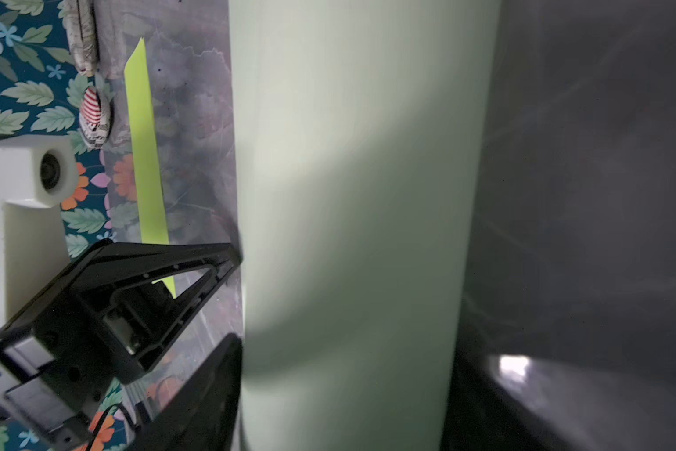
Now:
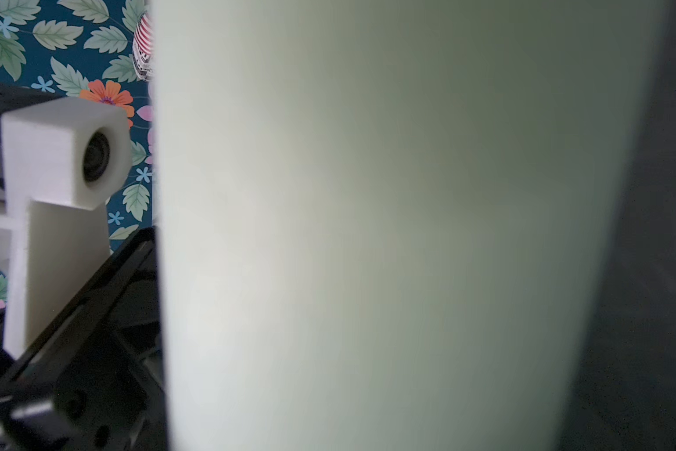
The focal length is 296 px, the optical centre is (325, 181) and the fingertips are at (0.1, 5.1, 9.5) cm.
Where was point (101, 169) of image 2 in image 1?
[55, 180]
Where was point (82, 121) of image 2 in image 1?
[37, 143]
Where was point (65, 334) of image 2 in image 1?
[37, 303]
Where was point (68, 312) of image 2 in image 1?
[39, 295]
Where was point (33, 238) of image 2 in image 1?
[7, 230]
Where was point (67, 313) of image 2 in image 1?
[38, 296]
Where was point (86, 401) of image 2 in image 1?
[58, 340]
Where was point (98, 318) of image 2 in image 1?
[63, 287]
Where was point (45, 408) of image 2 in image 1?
[28, 341]
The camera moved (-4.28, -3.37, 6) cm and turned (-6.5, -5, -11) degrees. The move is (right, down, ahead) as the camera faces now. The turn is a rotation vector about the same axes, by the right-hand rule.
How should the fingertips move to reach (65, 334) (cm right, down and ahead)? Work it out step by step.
In image 1: (37, 303)
Lens distortion: small
With the camera's turn undone = (37, 303) rotated by (6.5, 5, 11) degrees = (78, 210)
Parallax in y = 210 − 334 = -124 px
Pixels from centre = 210 − 181 = 29 px
Depth = (focal length × move down − pixels from centre × move ahead) ÷ parallax = (296 × (-3.37) − 29 × 6) ÷ (-124) = (-997.52 − 174) ÷ (-124) = -1171.52 ÷ (-124) = 9.4 cm
Right of the camera ≈ -8.4 cm
Down from the camera ≈ 4.6 cm
Offset = (right, down, depth) − fingertips = (-8.4, 4.6, 9.4) − (0.1, 5.1, 9.5) = (-8.5, -0.5, -0.1) cm
Would closing now pinch that exact spot? no
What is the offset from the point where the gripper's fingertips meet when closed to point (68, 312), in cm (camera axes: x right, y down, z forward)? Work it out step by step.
In image 1: (39, 295)
Lens distortion: small
With the camera's turn undone = (39, 295) rotated by (6.5, 5, 11) degrees = (80, 203)
Parallax in y = 203 − 312 = -109 px
Pixels from centre = 203 − 181 = 22 px
Depth = (focal length × move down − pixels from centre × move ahead) ÷ parallax = (296 × (-3.37) − 22 × 6) ÷ (-109) = (-997.52 − 132) ÷ (-109) = -1129.52 ÷ (-109) = 10.4 cm
Right of the camera ≈ -9.1 cm
Down from the camera ≈ 4.3 cm
Offset = (right, down, depth) − fingertips = (-9.1, 4.3, 10.4) − (0.1, 5.1, 9.5) = (-9.2, -0.8, 0.9) cm
Would closing now pinch that exact spot? no
